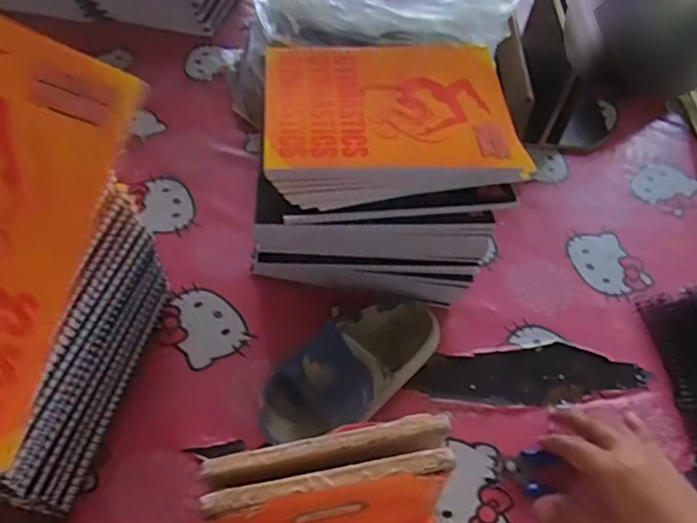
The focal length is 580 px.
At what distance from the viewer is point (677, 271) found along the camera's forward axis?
602 millimetres

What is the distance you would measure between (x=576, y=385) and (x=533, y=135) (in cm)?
32.1

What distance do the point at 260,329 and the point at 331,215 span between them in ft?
0.443

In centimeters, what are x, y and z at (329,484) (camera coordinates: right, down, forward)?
(-1.1, 13.4, 34.7)

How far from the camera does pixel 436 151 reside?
0.445m

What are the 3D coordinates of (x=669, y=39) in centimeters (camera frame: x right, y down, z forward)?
(41.2, -28.5, 74.1)

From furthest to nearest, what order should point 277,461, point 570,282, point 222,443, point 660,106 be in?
point 660,106 > point 570,282 > point 222,443 > point 277,461

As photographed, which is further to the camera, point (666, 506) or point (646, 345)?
point (646, 345)

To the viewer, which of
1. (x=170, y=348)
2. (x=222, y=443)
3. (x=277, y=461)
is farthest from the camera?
(x=170, y=348)

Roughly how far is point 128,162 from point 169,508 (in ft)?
1.240

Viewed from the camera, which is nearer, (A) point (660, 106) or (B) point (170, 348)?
(B) point (170, 348)

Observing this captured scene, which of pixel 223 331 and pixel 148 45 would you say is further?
pixel 148 45

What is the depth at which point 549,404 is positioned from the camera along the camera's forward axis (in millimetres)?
503

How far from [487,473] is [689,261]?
336mm

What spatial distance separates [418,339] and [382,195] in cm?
14.6

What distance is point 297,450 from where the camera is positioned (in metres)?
0.359

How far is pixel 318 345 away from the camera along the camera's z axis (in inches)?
18.12

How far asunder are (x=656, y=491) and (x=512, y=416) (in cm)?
13.3

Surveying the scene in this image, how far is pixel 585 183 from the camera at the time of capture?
0.676 m

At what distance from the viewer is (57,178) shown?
0.277m

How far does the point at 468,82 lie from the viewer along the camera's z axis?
49.0cm

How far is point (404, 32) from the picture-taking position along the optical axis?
1.849 feet

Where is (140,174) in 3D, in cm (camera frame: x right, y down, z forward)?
(-23.0, -9.7, 63.8)
